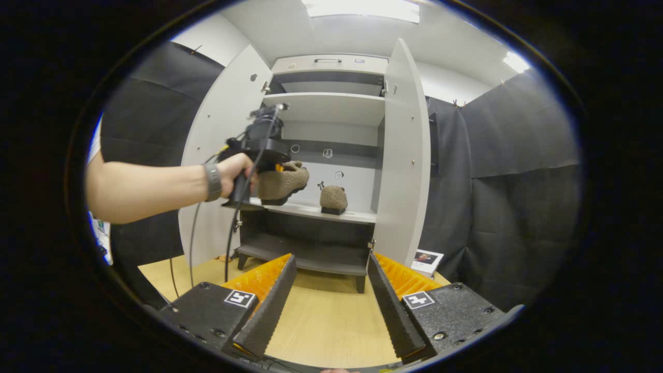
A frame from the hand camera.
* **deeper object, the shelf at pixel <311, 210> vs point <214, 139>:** shelf at pixel <311, 210>
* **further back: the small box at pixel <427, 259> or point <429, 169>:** small box at pixel <427, 259>
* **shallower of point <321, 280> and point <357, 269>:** point <357, 269>
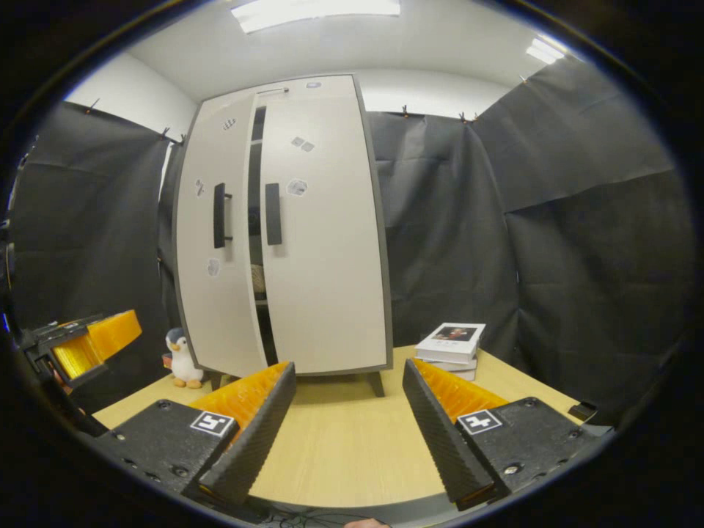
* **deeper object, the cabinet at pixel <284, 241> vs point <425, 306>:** point <425, 306>
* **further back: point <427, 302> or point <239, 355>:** point <427, 302>
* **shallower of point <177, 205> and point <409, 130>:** point <177, 205>
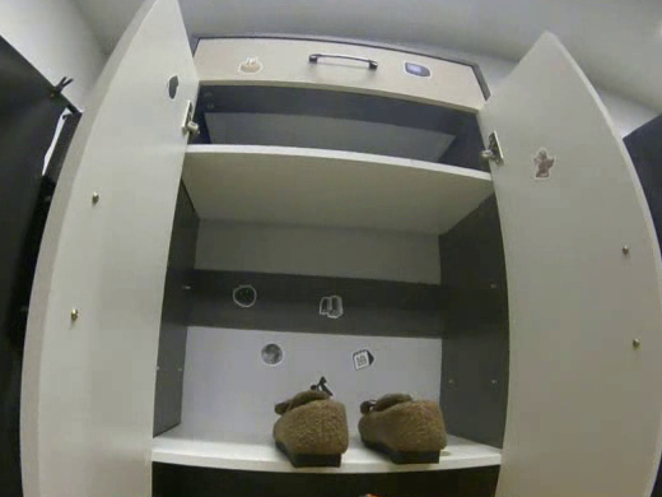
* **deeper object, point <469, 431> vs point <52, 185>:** point <52, 185>
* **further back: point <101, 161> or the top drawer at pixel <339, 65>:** top drawer at pixel <339, 65>
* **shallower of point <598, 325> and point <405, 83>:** point <598, 325>
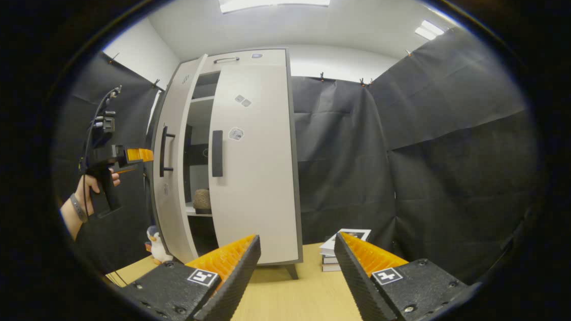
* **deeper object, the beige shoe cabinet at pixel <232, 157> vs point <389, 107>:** point <389, 107>
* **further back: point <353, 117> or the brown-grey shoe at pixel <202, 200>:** point <353, 117>
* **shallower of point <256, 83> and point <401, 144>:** point <256, 83>
